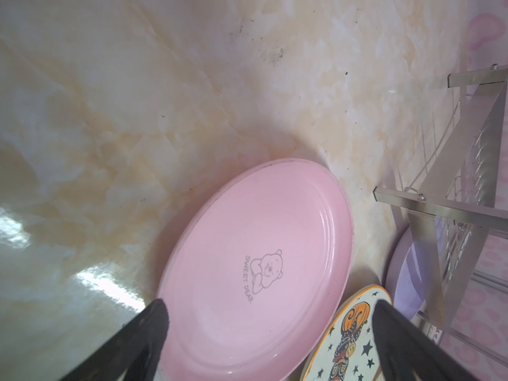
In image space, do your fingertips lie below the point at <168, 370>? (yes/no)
no

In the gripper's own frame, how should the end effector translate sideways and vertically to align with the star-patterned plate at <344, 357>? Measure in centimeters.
right 11.8 centimeters, down 26.6 centimeters

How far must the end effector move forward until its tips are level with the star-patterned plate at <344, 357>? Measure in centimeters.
about 11.8 centimeters

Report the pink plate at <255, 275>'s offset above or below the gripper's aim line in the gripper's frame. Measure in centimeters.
down 6.5 centimeters

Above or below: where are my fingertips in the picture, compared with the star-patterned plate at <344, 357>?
above

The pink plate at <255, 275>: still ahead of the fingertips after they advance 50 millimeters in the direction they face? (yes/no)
yes

